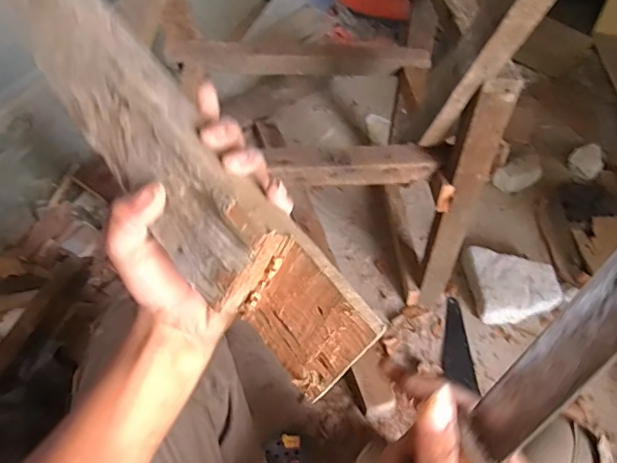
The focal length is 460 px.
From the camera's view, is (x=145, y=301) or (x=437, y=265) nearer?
(x=145, y=301)

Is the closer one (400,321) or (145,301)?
(145,301)

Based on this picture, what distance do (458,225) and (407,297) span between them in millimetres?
238

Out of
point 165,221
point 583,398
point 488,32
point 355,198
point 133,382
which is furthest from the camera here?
point 355,198

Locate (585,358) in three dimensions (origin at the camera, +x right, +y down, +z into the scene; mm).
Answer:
(117, 54, 178)

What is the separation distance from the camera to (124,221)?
28.6 centimetres

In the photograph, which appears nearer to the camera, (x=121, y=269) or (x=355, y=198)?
(x=121, y=269)

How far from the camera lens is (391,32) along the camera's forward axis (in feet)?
6.242

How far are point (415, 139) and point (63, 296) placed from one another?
0.766m

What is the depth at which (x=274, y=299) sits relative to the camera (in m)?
0.264

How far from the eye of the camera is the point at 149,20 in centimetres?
82.9

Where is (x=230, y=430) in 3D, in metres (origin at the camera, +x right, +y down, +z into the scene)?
(-0.092, 0.240, 0.552)

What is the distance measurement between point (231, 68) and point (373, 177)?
423 millimetres

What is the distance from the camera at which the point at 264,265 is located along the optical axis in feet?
0.846

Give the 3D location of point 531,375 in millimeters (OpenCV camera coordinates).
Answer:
(105, 68, 200)

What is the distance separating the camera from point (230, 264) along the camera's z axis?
0.843 ft

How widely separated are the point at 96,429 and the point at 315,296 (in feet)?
0.599

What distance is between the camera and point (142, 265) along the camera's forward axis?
30.4 cm

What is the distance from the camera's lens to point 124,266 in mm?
302

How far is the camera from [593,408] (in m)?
0.856

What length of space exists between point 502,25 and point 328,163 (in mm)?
359

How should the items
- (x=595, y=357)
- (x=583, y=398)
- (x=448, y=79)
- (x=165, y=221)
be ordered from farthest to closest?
(x=583, y=398) → (x=448, y=79) → (x=165, y=221) → (x=595, y=357)

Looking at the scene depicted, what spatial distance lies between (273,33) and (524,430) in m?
1.861
